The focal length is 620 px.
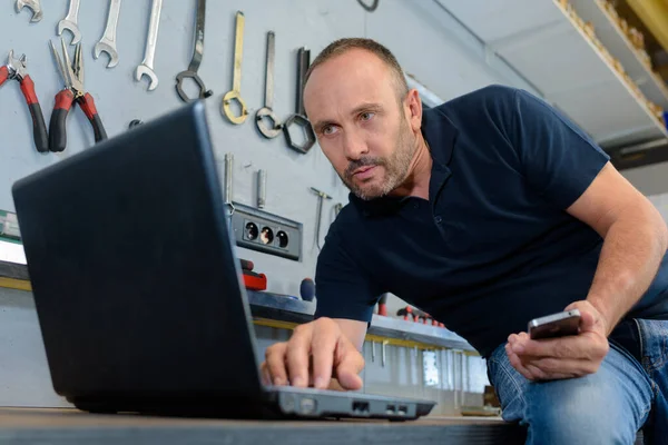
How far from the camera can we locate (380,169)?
1.08m

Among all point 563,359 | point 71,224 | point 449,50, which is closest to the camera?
point 71,224

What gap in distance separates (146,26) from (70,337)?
1.05m

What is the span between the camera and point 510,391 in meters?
0.82

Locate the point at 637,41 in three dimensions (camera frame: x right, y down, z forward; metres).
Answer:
(1.51, -0.90, 3.08)

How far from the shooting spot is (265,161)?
5.34ft

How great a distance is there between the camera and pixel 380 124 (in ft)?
3.59

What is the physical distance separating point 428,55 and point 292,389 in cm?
213

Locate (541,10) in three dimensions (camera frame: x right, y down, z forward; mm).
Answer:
(779, -796, 2318)

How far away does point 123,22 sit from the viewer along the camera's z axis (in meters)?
1.37

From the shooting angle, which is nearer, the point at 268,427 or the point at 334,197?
the point at 268,427

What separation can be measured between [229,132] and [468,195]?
0.74 m

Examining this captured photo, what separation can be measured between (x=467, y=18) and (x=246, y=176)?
136cm

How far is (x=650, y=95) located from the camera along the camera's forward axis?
135 inches

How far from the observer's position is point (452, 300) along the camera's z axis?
1.03 meters

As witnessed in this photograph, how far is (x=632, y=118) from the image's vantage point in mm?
3154

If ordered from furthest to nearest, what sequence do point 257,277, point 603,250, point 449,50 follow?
1. point 449,50
2. point 257,277
3. point 603,250

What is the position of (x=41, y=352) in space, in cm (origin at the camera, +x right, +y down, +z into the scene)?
(-53, 23, 111)

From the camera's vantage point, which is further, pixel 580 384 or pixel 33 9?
pixel 33 9

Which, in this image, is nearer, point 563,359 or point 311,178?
point 563,359

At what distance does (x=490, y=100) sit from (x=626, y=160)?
9.11ft

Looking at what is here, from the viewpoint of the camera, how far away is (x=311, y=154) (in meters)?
1.78

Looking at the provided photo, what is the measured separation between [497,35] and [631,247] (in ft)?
6.40
